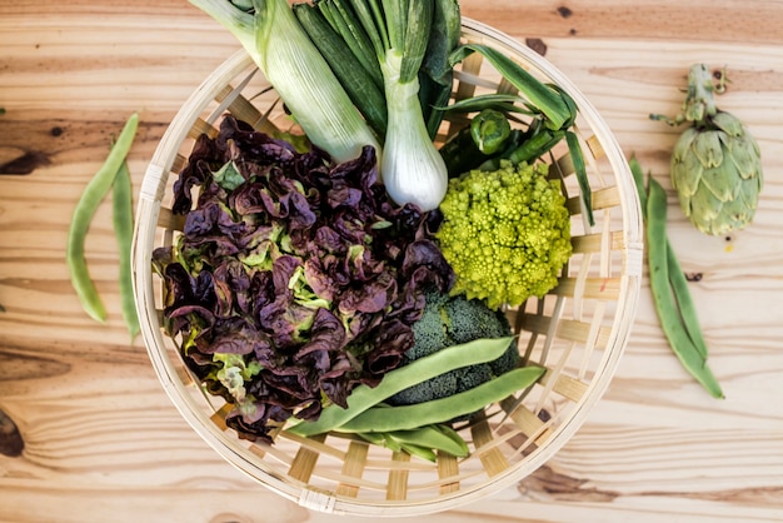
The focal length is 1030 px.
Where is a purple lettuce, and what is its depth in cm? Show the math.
Position in the image: (292, 274)
Opposite edges: (247, 124), (319, 412)
Size in pixels = √((319 − 247)² + (412 − 124)²) = 297 px
Real size ≈ 24.0 cm
Distance = focal length × real size ÷ size in pixels = 1030 × 24.0 ÷ 297 = 83.2 cm
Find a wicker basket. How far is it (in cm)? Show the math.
Position in the image: (539, 323)
Opposite edges: (141, 323), (633, 315)
Size in pixels = √((633 − 141)² + (323 − 315)²) = 492 px
Real size ≈ 42.4 cm
Distance = focal length × real size ÷ size in pixels = 1030 × 42.4 ÷ 492 = 88.8 cm
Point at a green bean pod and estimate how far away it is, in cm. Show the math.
Position in the image: (405, 382)
Opposite edges: (293, 432), (510, 337)
Size in pixels = √((510 − 293)² + (432 − 337)²) = 237 px
Real size ≈ 20.0 cm
Distance = focal length × real size ÷ size in pixels = 1030 × 20.0 ÷ 237 = 86.9 cm
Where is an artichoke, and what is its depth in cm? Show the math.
Position in the image: (714, 160)
Opposite edges: (696, 64), (727, 233)
Size in pixels = √((727 − 696)² + (233 − 64)²) = 172 px
Real size ≈ 15.7 cm
Distance = focal length × real size ÷ size in pixels = 1030 × 15.7 ÷ 172 = 94.0 cm
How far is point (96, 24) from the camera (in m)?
1.001
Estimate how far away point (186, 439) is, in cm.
99.8
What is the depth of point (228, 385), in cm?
84.3
